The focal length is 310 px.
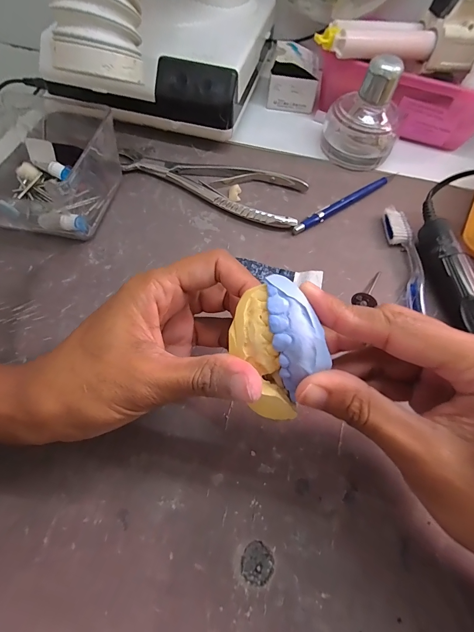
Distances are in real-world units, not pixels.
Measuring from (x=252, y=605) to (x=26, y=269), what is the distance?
0.265m

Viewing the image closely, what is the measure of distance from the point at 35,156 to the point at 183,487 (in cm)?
28.9

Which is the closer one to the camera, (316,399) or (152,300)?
(316,399)

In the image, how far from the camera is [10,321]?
0.222 metres

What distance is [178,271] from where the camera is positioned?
0.528ft

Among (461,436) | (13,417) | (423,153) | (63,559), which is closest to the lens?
(461,436)

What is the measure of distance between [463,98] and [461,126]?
3.0 cm

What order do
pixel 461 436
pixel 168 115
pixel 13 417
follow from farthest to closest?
pixel 168 115, pixel 13 417, pixel 461 436

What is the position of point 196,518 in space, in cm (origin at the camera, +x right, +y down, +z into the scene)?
(-2.3, 11.3, 17.4)

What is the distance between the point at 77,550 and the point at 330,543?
0.136 m

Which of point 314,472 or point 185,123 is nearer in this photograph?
point 314,472

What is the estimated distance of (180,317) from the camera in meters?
0.184

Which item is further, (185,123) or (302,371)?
(185,123)

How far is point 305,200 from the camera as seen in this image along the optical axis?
297 millimetres

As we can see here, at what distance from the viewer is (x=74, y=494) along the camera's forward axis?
0.176 meters

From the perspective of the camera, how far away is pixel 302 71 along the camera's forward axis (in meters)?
0.334

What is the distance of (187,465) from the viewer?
18.7 cm

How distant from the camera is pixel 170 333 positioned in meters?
0.183

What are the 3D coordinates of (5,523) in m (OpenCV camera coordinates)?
(-0.125, 0.112, 0.168)

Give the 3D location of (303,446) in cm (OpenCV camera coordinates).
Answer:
(4.1, 8.2, 19.5)

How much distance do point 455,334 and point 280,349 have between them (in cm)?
6.8

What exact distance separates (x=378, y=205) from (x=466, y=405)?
0.756 ft

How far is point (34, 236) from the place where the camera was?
0.835 feet
